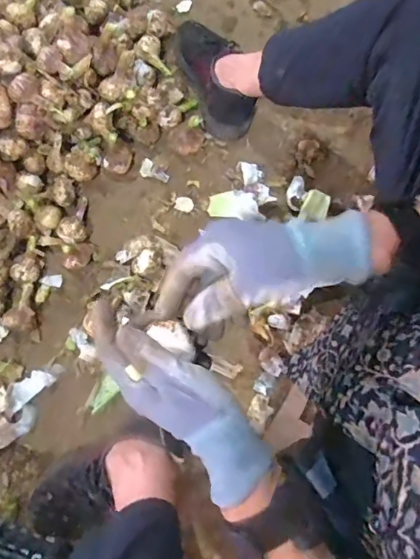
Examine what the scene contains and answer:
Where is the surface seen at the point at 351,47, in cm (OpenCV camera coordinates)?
(14.9, -24.8, 47.9)

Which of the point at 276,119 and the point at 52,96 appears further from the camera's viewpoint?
the point at 276,119

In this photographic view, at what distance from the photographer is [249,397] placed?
71.1 centimetres

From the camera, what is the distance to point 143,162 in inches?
29.97

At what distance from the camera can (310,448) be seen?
15.92 inches

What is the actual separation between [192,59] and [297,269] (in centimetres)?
60.4

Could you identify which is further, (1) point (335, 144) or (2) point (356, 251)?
(1) point (335, 144)

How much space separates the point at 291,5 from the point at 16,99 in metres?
0.610

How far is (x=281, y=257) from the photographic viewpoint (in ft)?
1.115

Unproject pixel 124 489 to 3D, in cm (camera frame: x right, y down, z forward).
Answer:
(-10.4, 24.1, 56.1)

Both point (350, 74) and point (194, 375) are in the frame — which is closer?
point (194, 375)

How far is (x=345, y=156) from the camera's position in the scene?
83.6 cm

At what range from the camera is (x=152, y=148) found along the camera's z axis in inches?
30.74

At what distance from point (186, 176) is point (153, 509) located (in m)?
0.515

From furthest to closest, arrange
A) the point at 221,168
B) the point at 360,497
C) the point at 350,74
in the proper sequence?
the point at 221,168, the point at 350,74, the point at 360,497

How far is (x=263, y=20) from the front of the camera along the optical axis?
0.872 metres

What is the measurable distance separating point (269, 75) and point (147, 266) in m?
0.334

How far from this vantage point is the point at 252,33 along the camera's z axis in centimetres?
86.7

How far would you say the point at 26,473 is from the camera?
0.661m

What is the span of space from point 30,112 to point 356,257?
1.796 feet

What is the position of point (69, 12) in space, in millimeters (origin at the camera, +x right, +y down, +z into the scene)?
(-216, -415, 627)

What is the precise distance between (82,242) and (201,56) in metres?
0.393

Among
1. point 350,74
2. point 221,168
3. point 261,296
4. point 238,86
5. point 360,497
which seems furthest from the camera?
point 221,168
